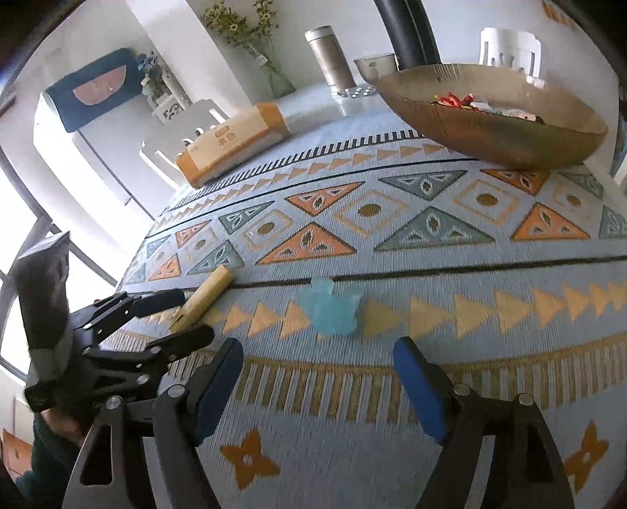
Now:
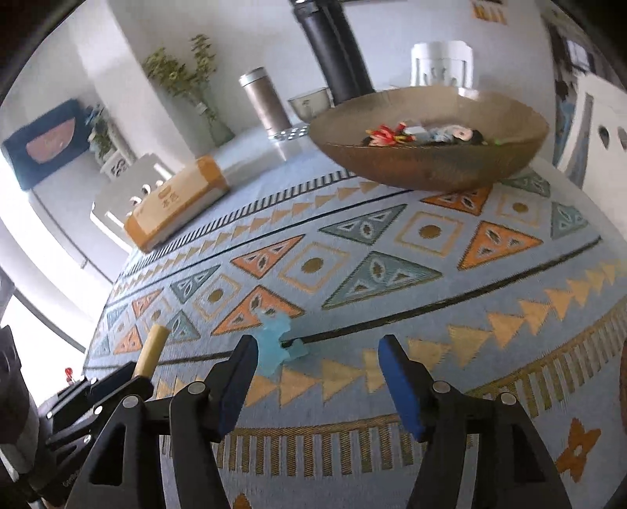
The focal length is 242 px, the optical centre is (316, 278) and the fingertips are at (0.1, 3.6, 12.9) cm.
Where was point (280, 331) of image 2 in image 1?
[329, 267]
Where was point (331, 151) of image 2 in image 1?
[399, 106]
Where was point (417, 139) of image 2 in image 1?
[483, 114]
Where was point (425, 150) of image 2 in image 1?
[493, 118]
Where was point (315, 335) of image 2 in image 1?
[363, 275]
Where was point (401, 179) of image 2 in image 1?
[465, 145]
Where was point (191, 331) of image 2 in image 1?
[236, 260]
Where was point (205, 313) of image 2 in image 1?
[252, 243]
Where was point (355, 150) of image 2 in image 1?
[424, 105]
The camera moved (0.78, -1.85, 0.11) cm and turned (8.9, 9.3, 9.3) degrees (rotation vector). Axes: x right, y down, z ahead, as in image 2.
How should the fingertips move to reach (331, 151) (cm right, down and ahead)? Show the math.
In image 1: (399, 106)
Lens distortion: too large to triangulate
Depth by eye ≈ 18.3 cm
Right of the camera ≈ 1.3 cm
Down from the camera ≈ -10.7 cm
From the fingertips = (right, down, depth) − fingertips = (1.3, -10.7, 18.3) − (0.1, 3.6, 12.9) = (1.2, -14.3, 5.4) cm
If I closed now, would that point be between the fingertips? no
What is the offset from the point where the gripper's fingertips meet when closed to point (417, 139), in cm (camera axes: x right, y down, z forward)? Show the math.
In image 1: (483, 114)
Lens distortion: too large to triangulate
Depth by eye ≈ 23.8 cm
Right of the camera ≈ 12.2 cm
Down from the camera ≈ -16.7 cm
From the fingertips = (right, down, depth) − fingertips = (12.2, -16.7, 23.8) − (0.1, 3.6, 12.9) = (12.1, -20.3, 10.9) cm
If I closed now, would that point be between the fingertips? no
